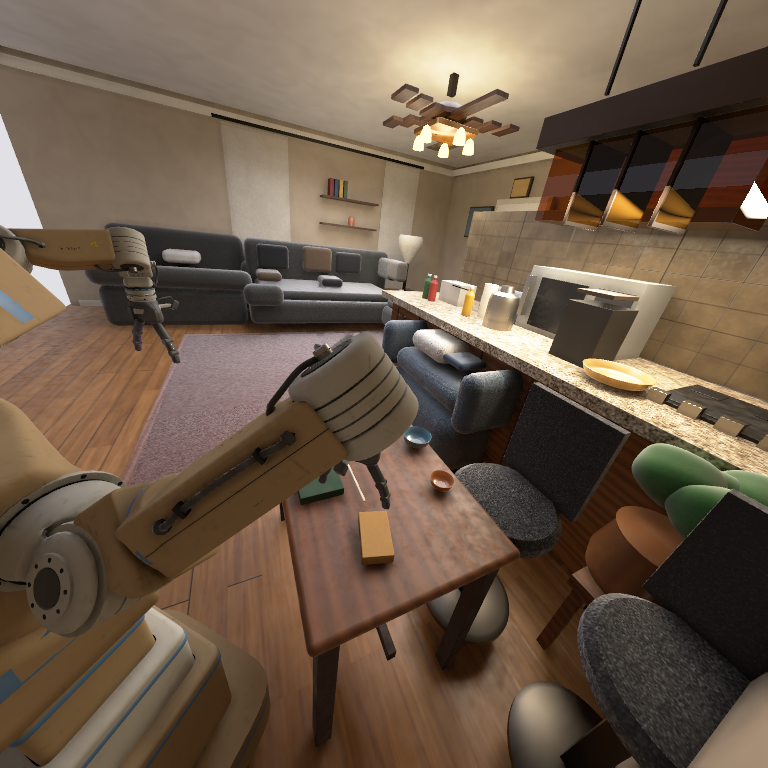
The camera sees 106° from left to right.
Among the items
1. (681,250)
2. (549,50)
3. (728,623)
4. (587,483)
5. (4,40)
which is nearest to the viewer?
(728,623)

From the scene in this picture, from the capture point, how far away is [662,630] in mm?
666

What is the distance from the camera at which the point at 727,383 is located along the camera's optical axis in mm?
1469

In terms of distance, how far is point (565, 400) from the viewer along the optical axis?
0.90m

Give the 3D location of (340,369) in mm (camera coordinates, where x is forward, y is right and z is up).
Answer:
(215, -32, 11)

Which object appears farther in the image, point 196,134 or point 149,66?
point 196,134

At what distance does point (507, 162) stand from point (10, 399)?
6388 millimetres

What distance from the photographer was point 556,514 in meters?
0.93

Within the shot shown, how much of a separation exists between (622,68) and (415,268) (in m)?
4.19

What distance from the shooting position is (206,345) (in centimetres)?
348.9

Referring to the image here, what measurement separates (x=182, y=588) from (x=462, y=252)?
6.16 meters

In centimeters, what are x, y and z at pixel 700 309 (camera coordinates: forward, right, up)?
(153.1, 167.6, 39.5)

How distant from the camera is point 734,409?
1.19 meters

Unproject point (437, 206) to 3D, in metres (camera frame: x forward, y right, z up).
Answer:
(5.817, 1.076, 3.570)

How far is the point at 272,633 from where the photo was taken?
114.3cm

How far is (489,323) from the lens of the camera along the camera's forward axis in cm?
198.0

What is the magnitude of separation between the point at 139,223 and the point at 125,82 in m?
1.56

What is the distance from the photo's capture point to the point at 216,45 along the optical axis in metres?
2.59

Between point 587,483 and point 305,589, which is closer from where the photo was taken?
point 305,589

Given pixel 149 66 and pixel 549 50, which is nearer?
pixel 549 50

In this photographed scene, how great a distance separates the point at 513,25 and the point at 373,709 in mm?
3738

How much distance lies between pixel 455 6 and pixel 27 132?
497.6 centimetres

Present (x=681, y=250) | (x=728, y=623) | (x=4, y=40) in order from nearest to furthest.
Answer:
(x=728, y=623) → (x=681, y=250) → (x=4, y=40)
